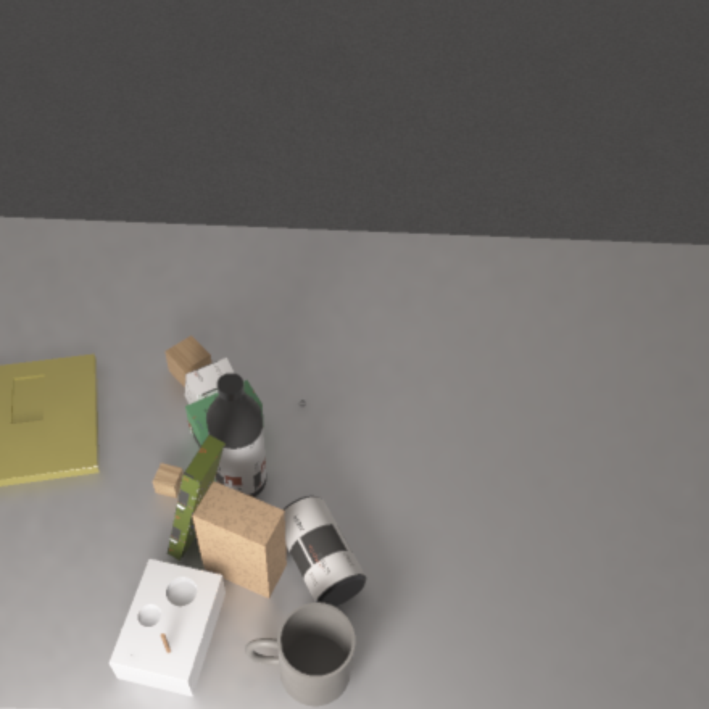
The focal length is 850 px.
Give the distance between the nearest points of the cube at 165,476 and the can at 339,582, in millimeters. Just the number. 140
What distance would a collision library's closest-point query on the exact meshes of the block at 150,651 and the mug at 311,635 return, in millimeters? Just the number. 50
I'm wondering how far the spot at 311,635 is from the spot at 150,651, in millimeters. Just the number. 185
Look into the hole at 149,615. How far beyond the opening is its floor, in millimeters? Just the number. 10
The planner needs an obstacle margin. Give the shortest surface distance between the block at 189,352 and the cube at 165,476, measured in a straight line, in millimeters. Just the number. 138
